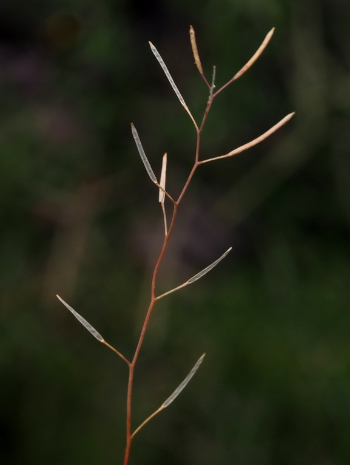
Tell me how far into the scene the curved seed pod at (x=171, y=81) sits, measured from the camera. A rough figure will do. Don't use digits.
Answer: Five inches
